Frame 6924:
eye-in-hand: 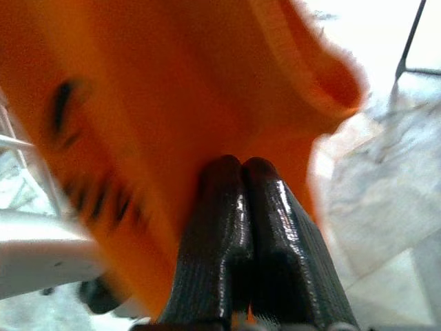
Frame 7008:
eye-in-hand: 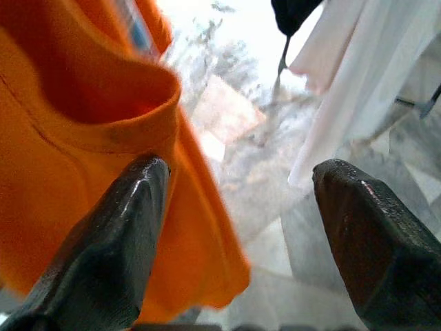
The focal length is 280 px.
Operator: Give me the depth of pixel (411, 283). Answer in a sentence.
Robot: That's 58 millimetres.
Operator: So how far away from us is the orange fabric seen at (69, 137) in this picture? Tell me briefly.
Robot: Close to 92 millimetres.
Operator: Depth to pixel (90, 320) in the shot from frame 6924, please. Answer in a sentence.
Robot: I'd estimate 789 millimetres.
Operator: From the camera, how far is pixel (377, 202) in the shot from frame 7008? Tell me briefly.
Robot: Maybe 67 millimetres.
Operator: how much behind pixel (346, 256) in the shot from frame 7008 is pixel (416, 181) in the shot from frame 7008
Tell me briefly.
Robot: Around 801 millimetres, I think.
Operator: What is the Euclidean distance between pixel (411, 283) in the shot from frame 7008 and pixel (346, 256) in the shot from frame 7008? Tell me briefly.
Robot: Best guess: 18 millimetres.
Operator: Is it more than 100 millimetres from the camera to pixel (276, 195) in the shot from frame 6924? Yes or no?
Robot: No.
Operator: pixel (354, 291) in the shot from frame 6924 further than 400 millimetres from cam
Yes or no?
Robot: Yes.
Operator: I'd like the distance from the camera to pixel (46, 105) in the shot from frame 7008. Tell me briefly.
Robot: 89 millimetres, roughly.
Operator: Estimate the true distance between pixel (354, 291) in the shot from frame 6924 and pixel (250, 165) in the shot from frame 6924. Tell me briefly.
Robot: Around 720 millimetres.
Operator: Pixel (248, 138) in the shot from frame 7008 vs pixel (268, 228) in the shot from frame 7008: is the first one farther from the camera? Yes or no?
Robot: Yes.
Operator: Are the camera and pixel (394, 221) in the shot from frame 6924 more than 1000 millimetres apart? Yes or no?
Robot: No.
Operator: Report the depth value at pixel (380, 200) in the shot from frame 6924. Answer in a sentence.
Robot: It's about 769 millimetres away.
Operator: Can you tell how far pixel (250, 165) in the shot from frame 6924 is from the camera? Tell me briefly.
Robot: Close to 80 millimetres.
